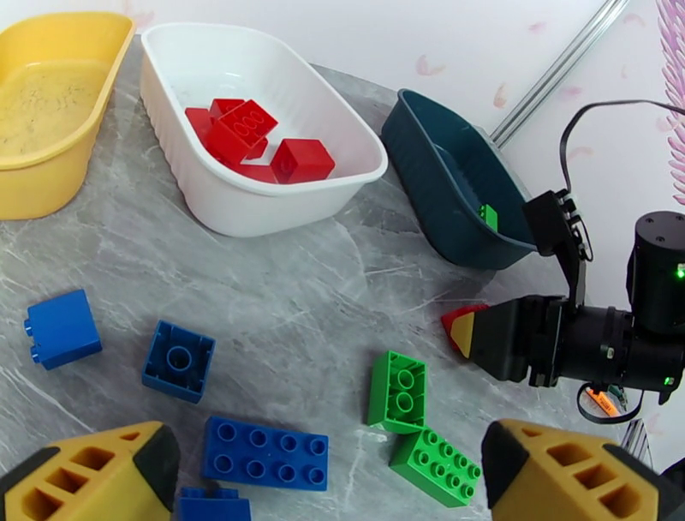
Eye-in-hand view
the yellow tray at 51,171 vs the point at 288,92 closest	the yellow tray at 51,171
est. distance the point at 265,382 to the yellow tray at 51,171	17.7 centimeters
the point at 446,60 depth	54.2 centimeters
nearest pick (the point at 590,398, the point at 538,410)	the point at 538,410
foreground pick, the point at 455,114 vs the point at 487,108	the point at 455,114
the point at 265,382 z distance from camera	19.9 centimeters
